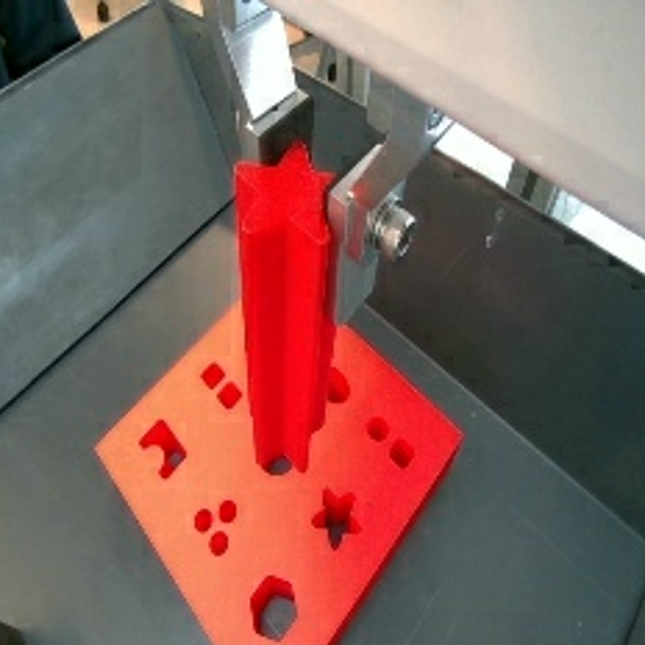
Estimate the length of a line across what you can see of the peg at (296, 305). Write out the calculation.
True span ≈ 2.8 cm
Endpoints: (242, 308), (331, 304)
Apparent span = √((331 - 242)² + (308 - 304)²) = 89 px
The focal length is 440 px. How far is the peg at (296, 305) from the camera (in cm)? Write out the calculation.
Depth = focal length × true span / apparent span = 440 × 2.8 / 89 = 13.8 cm
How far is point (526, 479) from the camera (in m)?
0.401
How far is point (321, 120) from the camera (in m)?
0.457
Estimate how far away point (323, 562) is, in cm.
33.2
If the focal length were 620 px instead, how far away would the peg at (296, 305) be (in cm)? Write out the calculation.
Depth = focal length × true span / apparent span = 620 × 2.8 / 89 = 19.5 cm
